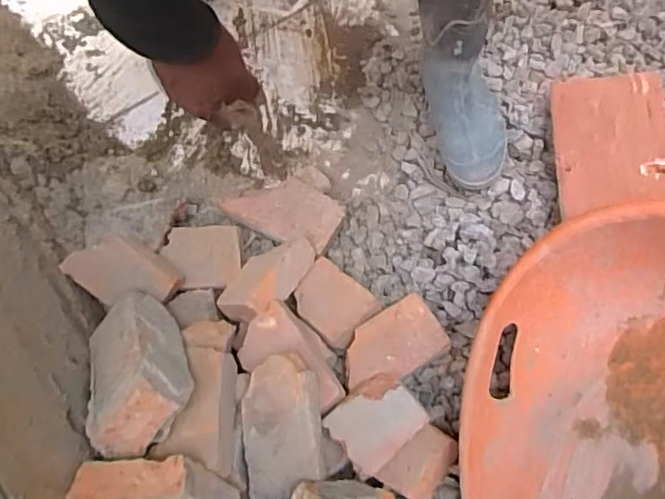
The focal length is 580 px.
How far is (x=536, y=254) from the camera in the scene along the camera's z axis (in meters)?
0.601

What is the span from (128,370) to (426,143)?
0.534 metres

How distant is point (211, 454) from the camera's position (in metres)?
0.606

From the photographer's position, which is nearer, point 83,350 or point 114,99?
point 83,350

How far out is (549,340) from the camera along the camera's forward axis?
25.50 inches

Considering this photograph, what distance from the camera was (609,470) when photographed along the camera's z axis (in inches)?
22.97

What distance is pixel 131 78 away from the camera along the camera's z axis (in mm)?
964

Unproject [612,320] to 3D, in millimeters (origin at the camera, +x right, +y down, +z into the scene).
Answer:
(324, 82, 646)

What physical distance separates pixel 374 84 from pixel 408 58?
70mm

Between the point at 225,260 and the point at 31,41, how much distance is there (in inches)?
19.76

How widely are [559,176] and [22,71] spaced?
2.719 feet

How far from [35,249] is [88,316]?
0.358 ft

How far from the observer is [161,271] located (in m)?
0.822

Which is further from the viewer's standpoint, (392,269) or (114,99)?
(114,99)

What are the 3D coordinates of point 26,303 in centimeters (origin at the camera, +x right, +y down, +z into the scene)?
(-34.7, 6.2, 69.1)

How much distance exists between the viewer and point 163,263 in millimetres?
828

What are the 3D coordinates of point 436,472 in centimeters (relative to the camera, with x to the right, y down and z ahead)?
(12.1, 25.9, 66.3)

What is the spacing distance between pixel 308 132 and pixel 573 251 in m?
0.471

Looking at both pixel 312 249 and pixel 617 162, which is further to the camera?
pixel 312 249

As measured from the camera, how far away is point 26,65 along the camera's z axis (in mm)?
960

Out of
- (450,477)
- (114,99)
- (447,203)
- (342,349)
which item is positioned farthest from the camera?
(114,99)

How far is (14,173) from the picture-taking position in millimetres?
859

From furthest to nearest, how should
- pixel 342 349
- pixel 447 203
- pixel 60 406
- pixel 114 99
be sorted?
pixel 114 99 > pixel 447 203 > pixel 342 349 > pixel 60 406
